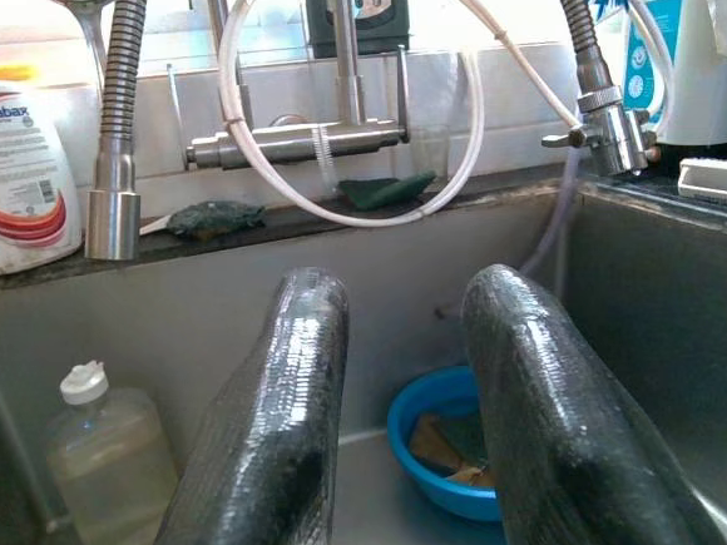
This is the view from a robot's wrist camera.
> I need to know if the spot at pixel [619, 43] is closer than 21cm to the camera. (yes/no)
No
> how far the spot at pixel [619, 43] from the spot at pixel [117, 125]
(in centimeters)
That's roughly 44.3cm.
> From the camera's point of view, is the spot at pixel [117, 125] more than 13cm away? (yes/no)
Yes
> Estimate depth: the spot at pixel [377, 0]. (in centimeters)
43.1cm or so.
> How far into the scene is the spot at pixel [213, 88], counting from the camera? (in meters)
It's roughly 0.401m from the lens.
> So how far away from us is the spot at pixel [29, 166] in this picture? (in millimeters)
Approximately 354mm.
